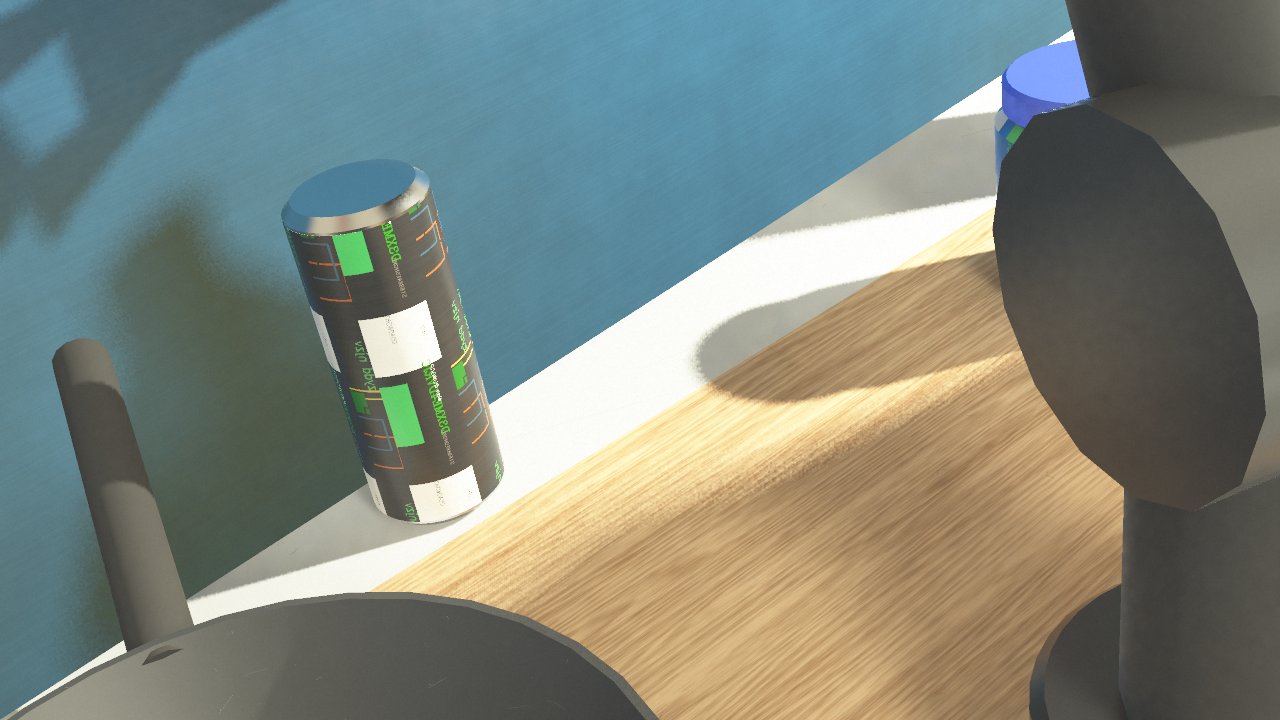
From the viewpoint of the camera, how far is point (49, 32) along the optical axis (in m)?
0.687

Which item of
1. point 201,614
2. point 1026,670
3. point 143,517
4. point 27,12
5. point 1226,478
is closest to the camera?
point 1226,478

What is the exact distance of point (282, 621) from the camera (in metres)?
0.445

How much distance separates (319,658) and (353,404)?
106 mm

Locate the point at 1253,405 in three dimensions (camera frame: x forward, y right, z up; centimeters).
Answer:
(25.2, 11.0, -0.8)

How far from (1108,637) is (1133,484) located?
0.110 m

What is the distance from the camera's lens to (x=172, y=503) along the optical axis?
811 mm

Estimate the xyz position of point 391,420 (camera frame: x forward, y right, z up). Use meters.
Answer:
(0.513, -0.091, -0.022)

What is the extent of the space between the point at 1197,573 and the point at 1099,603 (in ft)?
0.299

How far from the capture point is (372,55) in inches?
32.24

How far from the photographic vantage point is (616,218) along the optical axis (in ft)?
3.276

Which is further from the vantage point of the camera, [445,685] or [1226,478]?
[445,685]

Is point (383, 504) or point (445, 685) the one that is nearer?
point (445, 685)

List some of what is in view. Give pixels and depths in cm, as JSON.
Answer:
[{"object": "can", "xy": [396, 338], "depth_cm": 49.5}]

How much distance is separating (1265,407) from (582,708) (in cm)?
22.0

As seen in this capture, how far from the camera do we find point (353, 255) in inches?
18.76

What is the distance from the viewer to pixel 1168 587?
0.325 metres

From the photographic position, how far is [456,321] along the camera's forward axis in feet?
1.680
